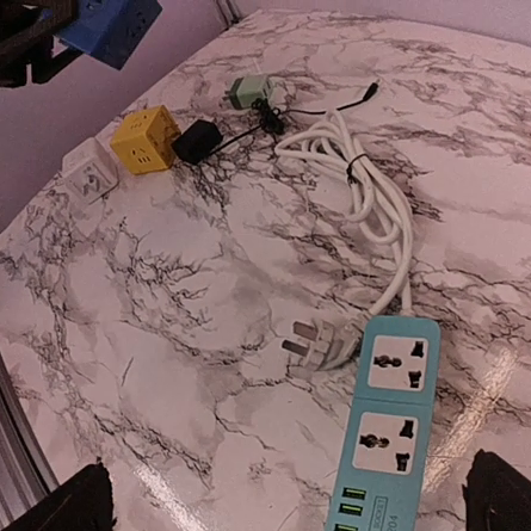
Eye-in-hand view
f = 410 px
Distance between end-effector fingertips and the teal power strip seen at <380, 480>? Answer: Roughly 13.7 centimetres.
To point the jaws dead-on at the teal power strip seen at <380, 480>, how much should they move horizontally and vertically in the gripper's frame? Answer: Right 5.4 centimetres, down 10.1 centimetres.
